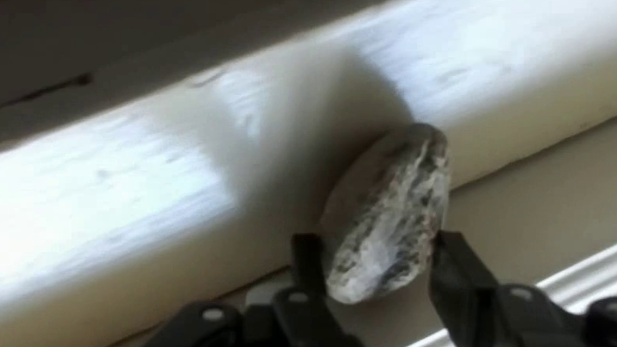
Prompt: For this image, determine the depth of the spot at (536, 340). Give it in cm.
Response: 10.3 cm

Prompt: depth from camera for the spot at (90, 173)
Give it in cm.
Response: 14.1 cm

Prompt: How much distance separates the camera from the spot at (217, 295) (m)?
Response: 0.192 m

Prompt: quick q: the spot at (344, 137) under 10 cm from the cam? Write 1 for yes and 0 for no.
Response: 0

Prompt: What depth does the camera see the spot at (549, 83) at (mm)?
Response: 196 mm

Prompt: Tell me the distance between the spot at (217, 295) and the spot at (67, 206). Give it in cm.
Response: 6.6 cm

